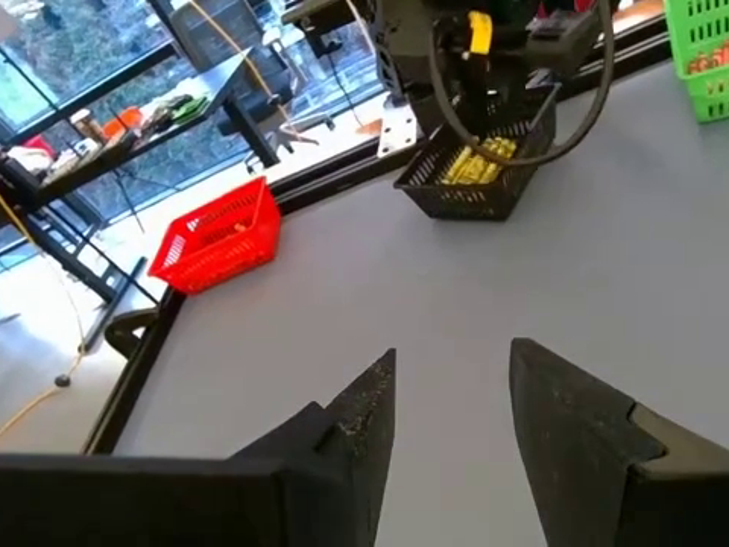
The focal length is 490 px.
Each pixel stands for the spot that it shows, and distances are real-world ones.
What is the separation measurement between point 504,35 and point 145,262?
3143 millimetres

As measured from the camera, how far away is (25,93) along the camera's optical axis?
10.309 ft

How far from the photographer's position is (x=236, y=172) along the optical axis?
3361 mm

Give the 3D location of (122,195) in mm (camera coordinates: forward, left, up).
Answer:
(3548, 1691, 547)

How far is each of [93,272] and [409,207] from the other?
284.1 centimetres

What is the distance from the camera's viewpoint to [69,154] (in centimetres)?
223.6

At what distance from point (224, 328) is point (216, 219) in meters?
0.188

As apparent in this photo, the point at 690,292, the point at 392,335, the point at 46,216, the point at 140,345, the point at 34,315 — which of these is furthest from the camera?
the point at 34,315

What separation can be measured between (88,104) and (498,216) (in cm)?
346.7

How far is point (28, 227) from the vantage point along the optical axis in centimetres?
228.8

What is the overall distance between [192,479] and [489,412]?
30.1 centimetres

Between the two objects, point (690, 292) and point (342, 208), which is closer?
point (690, 292)

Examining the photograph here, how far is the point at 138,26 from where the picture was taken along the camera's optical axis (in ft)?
9.692

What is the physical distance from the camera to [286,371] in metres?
0.440

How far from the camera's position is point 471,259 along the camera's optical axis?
42.4cm

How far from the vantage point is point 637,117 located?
1.477 feet

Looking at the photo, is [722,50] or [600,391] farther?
[722,50]

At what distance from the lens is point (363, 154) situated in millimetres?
648

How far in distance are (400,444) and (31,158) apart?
2429 mm

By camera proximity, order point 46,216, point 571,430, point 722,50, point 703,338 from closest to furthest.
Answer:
point 571,430, point 703,338, point 722,50, point 46,216

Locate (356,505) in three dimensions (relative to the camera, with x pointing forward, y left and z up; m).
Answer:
(0.067, 0.001, -0.032)

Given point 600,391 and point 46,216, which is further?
point 46,216

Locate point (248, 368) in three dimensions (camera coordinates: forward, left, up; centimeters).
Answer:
(46.7, 10.8, -8.9)
